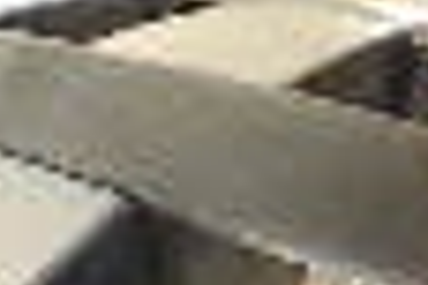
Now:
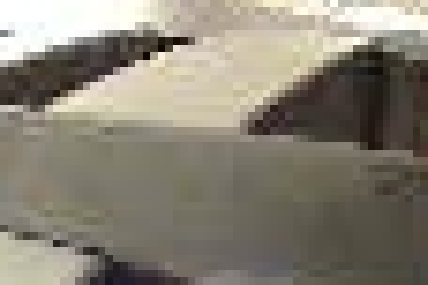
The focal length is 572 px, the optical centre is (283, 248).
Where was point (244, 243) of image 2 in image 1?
[280, 200]
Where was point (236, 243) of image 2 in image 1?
[272, 199]
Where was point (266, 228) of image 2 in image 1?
[305, 188]
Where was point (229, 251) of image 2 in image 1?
[264, 205]
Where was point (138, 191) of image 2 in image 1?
[177, 137]
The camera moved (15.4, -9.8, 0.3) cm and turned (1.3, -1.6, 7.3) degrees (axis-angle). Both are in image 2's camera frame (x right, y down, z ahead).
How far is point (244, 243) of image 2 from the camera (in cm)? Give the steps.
Same point in image 1: (280, 200)
Lens distortion: small
With the camera's turn undone = (280, 200) rotated by (-1.3, 1.6, -7.3) degrees = (291, 213)
Parallax in x = 291 − 244 = 47 px
Pixels from centre = 291 − 283 = 8 px
Depth = (focal length × move right − pixels from centre × move ahead) ÷ parallax = (572 × 15.4 − 8 × 0.3) ÷ 47 = (8808.8 − 2.4) ÷ 47 = 8806.4 ÷ 47 = 187.4 cm
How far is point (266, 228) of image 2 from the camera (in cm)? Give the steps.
Same point in image 1: (305, 188)
Lens distortion: small
With the camera's turn undone = (305, 188) rotated by (-1.3, 1.6, -7.3) degrees = (314, 198)
Parallax in x = 314 − 266 = 48 px
Pixels from centre = 314 − 283 = 31 px
Depth = (focal length × move right − pixels from centre × move ahead) ÷ parallax = (572 × 15.4 − 31 × 0.3) ÷ 48 = (8808.8 − 9.3) ÷ 48 = 8799.5 ÷ 48 = 183.3 cm
